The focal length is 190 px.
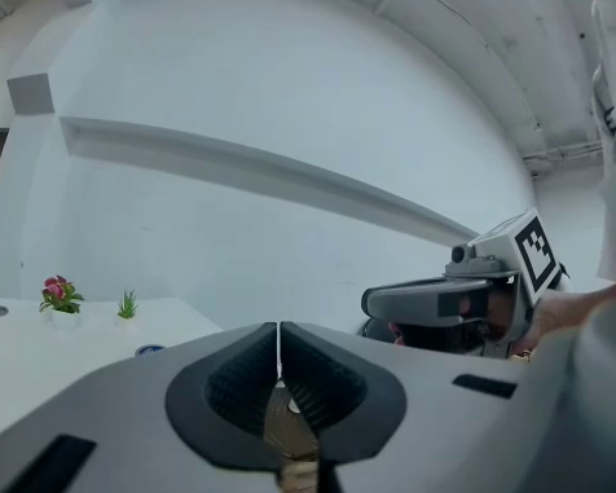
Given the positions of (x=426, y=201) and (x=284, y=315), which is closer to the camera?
(x=284, y=315)

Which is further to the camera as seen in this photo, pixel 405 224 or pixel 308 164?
pixel 405 224

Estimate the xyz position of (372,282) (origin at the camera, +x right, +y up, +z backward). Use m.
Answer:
(0.391, -0.221, -1.181)

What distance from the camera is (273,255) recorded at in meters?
0.94

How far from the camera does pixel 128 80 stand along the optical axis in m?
0.47

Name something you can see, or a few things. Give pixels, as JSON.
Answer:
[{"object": "tape", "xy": [150, 350]}]

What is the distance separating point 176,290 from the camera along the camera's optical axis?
77.8 centimetres

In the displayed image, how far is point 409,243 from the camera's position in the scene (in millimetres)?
1276

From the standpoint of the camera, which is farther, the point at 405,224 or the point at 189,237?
the point at 405,224

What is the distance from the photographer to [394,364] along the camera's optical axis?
2.47 inches

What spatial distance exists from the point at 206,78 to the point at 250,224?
27.83 inches

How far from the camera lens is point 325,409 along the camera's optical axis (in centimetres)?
7.1

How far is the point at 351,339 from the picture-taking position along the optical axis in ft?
0.28

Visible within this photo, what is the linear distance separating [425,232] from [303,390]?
4.965ft

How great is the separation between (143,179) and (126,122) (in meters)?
0.27

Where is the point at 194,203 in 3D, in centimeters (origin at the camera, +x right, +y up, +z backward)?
(-51.0, 19.1, -78.0)

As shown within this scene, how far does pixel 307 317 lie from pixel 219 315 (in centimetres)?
45.9

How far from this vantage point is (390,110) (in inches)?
37.27
